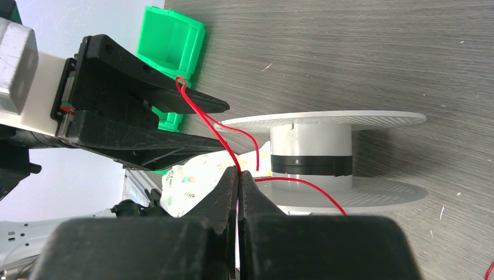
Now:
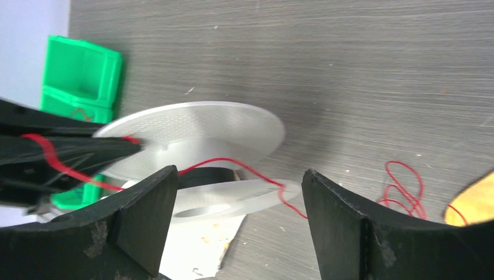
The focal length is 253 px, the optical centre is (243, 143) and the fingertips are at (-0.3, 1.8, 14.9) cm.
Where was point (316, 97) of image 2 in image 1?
[428, 87]
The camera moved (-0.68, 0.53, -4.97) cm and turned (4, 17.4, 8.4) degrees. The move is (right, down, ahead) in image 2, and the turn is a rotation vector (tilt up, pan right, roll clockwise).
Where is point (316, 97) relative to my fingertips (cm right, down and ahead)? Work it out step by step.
Same point in image 1: (428, 87)
Lens distortion: small
Without the rotation = (428, 87) rotated by (-4, -17.4, -8.4) degrees = (321, 95)
Parallax in x = 321 - 316 = 5 px, too small to triangulate
Depth ~ 37.1 cm
Right of the camera = (x - centre x) * depth / focal length = (316 - 243) * 37.1 / 253 = 10.7 cm
Down from the camera = (y - centre y) * depth / focal length = (97 - 143) * 37.1 / 253 = -6.7 cm
From the fingertips = (right, down, depth) - fingertips = (10.7, -6.7, 37.1) - (-0.3, 1.8, 14.9) = (11.0, -8.5, 22.2) cm
If I closed now, would that point be between the fingertips? no
